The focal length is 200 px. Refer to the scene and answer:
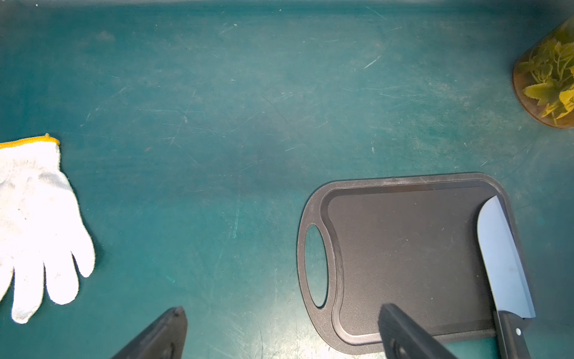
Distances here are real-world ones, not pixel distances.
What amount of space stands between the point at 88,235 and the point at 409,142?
447 millimetres

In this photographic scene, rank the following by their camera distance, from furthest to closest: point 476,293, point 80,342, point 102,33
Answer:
point 102,33 > point 476,293 > point 80,342

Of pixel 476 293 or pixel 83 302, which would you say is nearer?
pixel 83 302

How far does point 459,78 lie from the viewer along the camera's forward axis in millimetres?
326

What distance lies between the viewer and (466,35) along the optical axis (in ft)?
1.128

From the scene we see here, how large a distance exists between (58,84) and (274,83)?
307 millimetres

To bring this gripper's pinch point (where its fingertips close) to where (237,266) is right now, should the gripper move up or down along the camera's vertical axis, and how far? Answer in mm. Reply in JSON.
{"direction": "down", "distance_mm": 40}

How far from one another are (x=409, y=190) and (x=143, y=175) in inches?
14.43

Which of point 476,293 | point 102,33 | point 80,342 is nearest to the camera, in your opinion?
point 80,342

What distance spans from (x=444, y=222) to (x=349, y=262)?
147mm

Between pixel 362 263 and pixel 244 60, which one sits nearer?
pixel 362 263

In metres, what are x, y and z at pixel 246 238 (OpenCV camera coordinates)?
(-0.049, 0.059, 0.261)

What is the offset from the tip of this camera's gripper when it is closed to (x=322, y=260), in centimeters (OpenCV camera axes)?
(4.9, 3.6, 16.6)

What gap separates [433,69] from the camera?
327 millimetres

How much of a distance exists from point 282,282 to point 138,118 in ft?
0.947

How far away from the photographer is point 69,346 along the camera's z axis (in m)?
0.229

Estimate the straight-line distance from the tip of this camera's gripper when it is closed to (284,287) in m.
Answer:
0.171

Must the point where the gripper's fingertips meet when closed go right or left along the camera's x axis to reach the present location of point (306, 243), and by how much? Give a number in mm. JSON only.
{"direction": "right", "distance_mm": 30}

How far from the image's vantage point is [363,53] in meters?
0.325

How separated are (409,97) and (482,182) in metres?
0.159

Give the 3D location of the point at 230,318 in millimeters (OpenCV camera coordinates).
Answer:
(-65, 145, 244)

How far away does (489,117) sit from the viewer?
0.316 m

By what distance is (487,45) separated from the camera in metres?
0.342

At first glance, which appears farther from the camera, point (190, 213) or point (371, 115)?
point (371, 115)

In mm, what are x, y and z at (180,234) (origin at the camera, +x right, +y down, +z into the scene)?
(-133, 53, 257)

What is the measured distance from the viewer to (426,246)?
0.895 ft

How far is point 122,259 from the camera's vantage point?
0.248 metres
